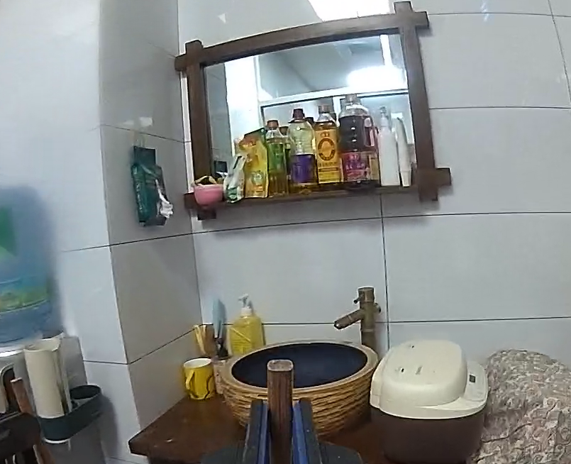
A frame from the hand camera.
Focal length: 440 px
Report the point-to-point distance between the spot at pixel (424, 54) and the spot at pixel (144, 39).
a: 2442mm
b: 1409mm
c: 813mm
c
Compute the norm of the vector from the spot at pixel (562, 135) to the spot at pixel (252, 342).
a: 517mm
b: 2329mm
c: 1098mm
c
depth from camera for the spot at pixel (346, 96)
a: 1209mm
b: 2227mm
a
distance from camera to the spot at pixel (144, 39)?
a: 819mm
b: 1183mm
b
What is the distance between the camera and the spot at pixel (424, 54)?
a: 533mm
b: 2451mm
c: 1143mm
c
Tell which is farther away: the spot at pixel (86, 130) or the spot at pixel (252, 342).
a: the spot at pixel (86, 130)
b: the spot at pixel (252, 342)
b
